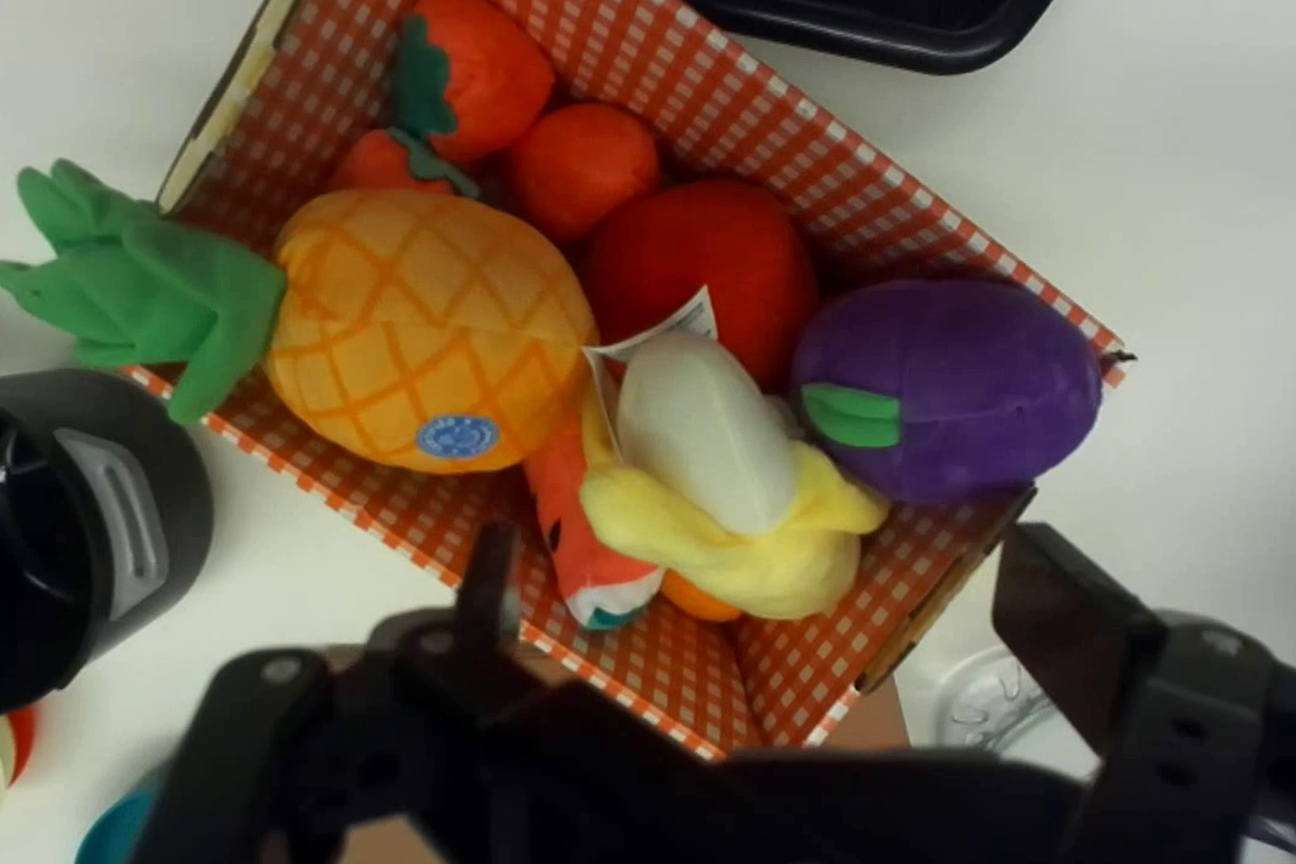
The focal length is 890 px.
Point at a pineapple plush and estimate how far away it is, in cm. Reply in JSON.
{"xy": [434, 327], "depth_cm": 23.6}
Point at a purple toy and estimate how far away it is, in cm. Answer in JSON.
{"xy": [943, 382], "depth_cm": 24.4}
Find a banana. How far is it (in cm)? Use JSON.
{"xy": [707, 438], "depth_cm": 23.7}
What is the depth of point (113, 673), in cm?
39.2
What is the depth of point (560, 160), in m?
0.30
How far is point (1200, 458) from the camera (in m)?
0.37
